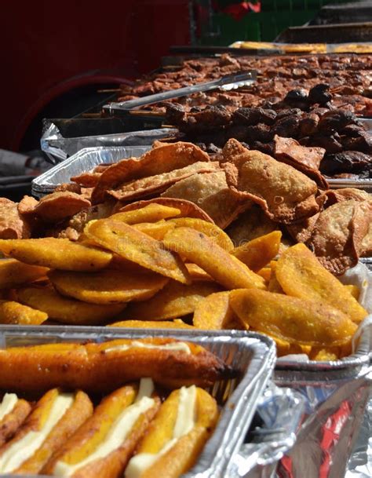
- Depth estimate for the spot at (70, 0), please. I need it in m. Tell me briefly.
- The estimated depth of the spot at (70, 0) from the camera is 2.821 m.
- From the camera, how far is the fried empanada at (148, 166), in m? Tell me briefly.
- Seen from the camera, the fried empanada at (148, 166) lies at a depth of 1.423 m.
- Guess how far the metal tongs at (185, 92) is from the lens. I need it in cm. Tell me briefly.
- The camera is separated from the metal tongs at (185, 92) by 236.1 cm.
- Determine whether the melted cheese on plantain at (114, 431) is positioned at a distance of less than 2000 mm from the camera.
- Yes
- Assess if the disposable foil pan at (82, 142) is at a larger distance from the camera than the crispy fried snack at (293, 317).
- Yes
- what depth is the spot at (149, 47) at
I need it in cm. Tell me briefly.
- The spot at (149, 47) appears at a camera distance of 326.6 cm.
